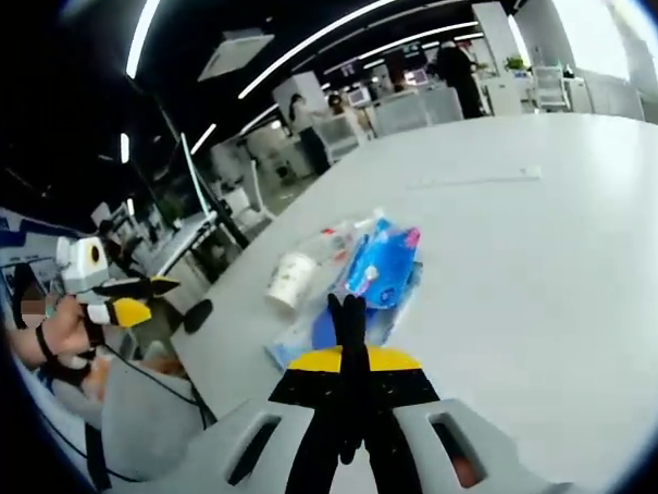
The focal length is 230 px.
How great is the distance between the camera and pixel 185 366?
356 mm

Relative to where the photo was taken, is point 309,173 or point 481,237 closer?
point 481,237

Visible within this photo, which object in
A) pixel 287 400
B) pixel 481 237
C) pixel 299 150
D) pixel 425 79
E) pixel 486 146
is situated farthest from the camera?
pixel 299 150

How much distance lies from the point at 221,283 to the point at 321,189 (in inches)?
17.25

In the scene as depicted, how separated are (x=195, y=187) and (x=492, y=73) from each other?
503.9cm

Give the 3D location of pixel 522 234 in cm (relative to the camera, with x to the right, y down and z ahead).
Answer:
(26.3, -1.6, 23.3)

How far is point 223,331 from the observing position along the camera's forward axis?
1.283ft

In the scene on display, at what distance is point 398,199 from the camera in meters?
0.467

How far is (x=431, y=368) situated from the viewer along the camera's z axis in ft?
0.603

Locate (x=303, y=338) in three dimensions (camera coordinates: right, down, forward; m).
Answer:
(-0.034, 0.120, 0.284)

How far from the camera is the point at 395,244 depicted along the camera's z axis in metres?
0.304

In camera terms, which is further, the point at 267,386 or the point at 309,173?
the point at 309,173

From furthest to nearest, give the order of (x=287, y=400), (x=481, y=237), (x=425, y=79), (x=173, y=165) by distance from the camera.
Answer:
(x=425, y=79) > (x=173, y=165) > (x=481, y=237) > (x=287, y=400)

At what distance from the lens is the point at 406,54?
2.234m

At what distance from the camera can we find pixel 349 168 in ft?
2.720

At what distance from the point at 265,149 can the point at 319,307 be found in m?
4.665

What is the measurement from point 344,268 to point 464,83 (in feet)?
9.035

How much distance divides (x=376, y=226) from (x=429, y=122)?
2.897 feet

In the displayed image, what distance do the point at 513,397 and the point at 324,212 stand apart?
55.3cm

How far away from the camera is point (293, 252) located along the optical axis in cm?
36.6

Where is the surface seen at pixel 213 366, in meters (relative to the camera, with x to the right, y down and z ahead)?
(-0.204, 0.206, 0.325)

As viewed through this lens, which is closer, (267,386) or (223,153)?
(267,386)

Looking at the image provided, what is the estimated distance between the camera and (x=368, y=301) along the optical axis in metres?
0.257
